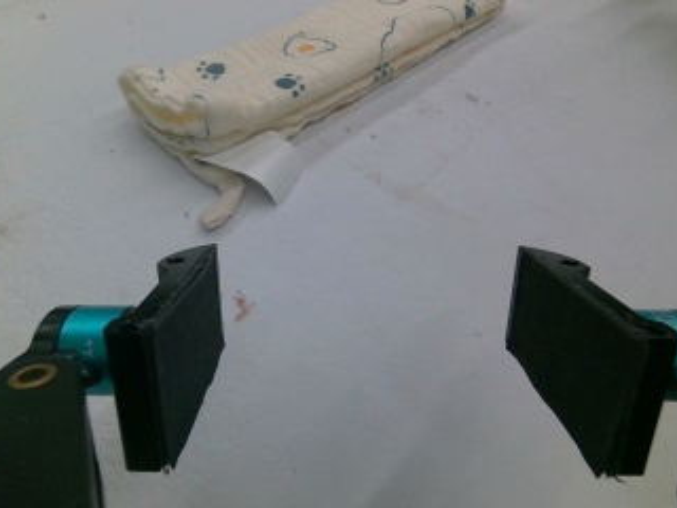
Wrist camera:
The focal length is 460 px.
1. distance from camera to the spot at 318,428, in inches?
5
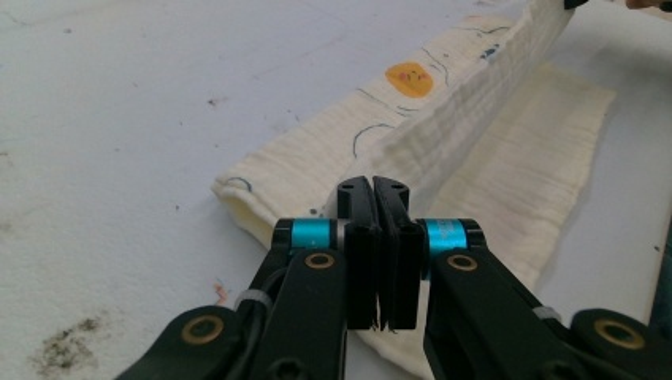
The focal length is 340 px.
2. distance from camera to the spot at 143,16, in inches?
12
